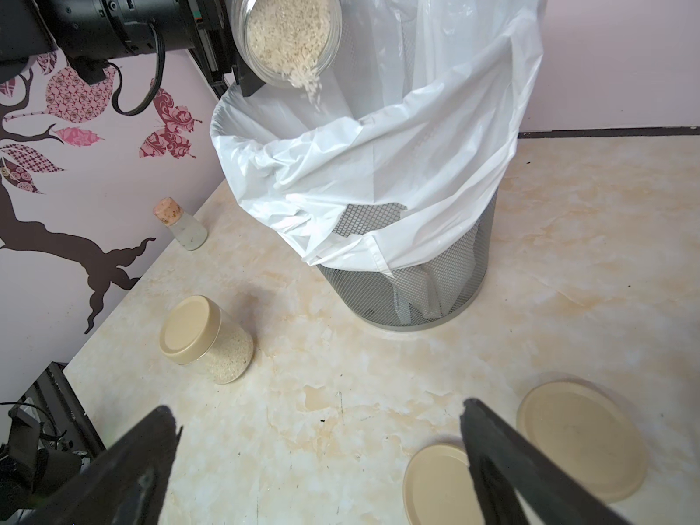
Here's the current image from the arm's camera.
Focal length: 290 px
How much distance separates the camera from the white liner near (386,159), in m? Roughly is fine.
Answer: About 0.18 m.
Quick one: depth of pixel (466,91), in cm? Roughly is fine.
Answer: About 17 cm.
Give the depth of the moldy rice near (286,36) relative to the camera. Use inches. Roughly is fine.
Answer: About 9 in.
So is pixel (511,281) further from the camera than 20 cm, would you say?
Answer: Yes.
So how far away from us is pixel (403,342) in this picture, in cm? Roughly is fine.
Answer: About 39 cm.
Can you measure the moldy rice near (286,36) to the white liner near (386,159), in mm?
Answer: About 138 mm.
